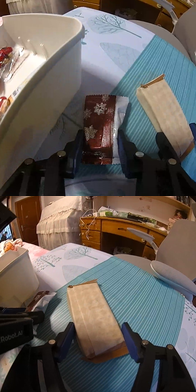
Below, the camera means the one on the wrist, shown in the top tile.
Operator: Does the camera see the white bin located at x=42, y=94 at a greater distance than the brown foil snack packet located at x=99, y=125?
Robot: No
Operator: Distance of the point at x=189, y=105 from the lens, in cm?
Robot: That's 14.7 centimeters.
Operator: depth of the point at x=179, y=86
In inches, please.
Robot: Roughly 6.3 inches from the viewpoint.
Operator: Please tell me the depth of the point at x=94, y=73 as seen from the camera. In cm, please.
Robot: Close to 15.8 centimeters.
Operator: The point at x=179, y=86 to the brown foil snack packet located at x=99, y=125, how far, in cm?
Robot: Roughly 16.0 centimeters.
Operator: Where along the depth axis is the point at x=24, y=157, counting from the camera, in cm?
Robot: Maybe 8.8 centimeters.
